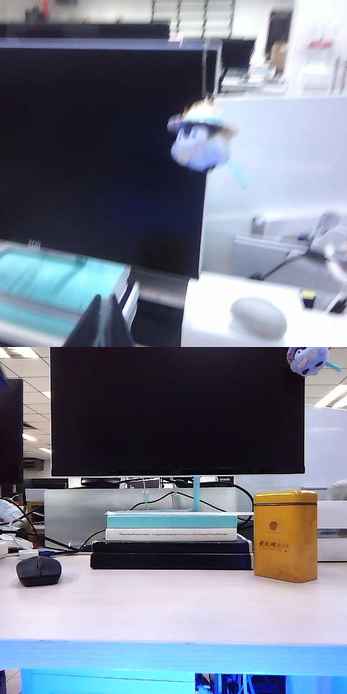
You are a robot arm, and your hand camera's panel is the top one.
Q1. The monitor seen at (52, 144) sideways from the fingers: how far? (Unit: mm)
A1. It comes to 113 mm left.

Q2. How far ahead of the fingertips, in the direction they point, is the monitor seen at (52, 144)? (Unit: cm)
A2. Roughly 34.2 cm.

